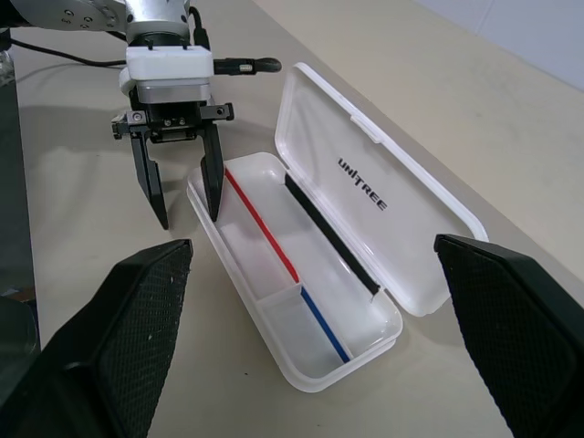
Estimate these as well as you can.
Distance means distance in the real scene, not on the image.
The point at (x=266, y=316) and the point at (x=375, y=224) sit about 11 cm from each other.
From the lens, the point at (x=213, y=117) is about 27 cm away.
The camera's distance to the point at (x=375, y=224) is greater than its distance to the point at (x=330, y=413) by 6 cm.
